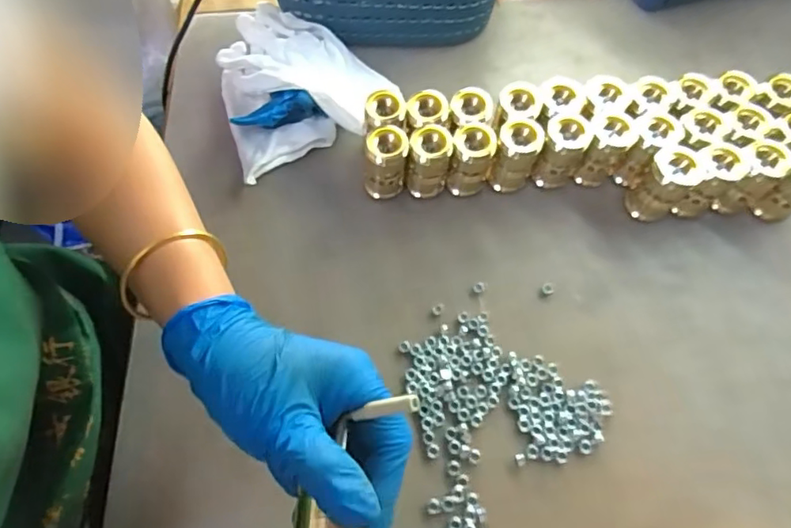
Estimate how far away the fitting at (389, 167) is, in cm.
43.4
